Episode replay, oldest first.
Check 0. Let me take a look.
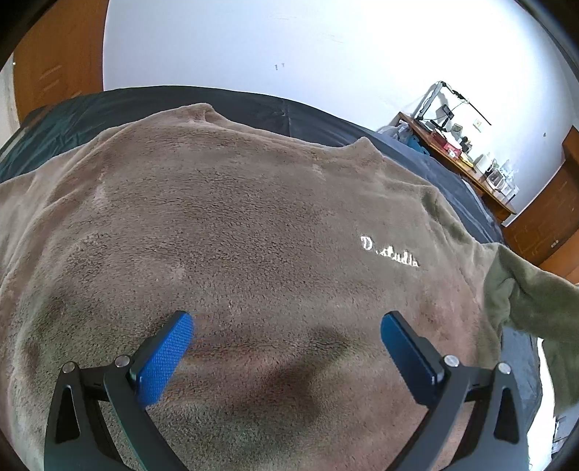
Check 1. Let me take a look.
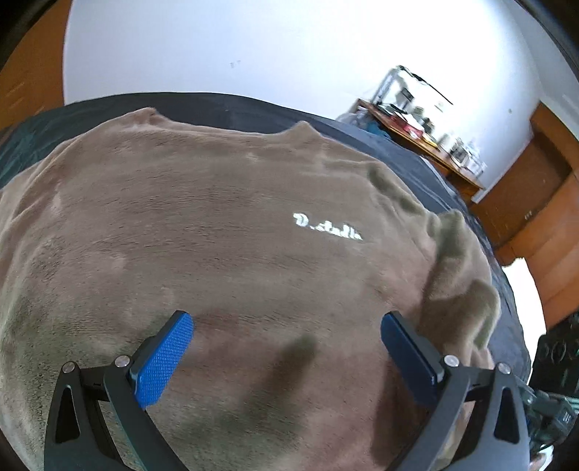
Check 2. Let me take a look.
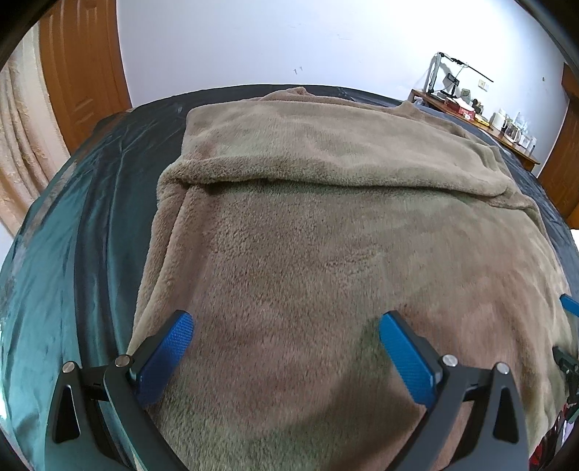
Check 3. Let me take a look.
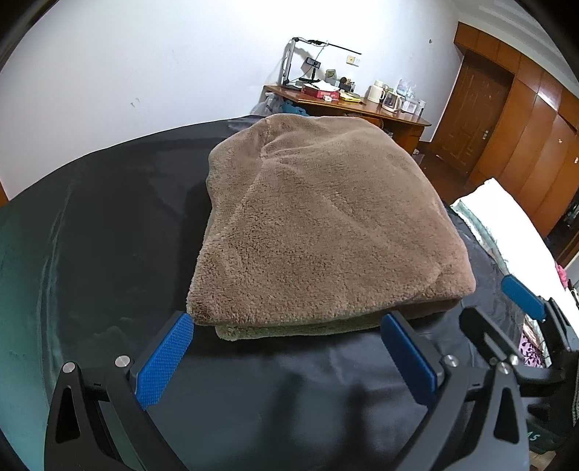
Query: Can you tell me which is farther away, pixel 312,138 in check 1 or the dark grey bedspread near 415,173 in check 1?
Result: The dark grey bedspread near 415,173 in check 1 lies farther out.
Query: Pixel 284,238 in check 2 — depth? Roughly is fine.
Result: It's roughly 6 inches from the lens.
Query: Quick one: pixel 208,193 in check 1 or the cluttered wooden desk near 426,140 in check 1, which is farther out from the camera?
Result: The cluttered wooden desk near 426,140 in check 1 sits farther back.
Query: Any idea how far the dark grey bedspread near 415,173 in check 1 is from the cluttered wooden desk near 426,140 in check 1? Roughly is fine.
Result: Somewhere around 49 inches.
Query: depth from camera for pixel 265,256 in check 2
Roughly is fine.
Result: The depth is 5 inches.
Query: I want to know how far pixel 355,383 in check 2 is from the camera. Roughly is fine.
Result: Somewhere near 3 inches.
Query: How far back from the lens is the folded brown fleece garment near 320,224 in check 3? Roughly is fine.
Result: Estimated at 5 inches.
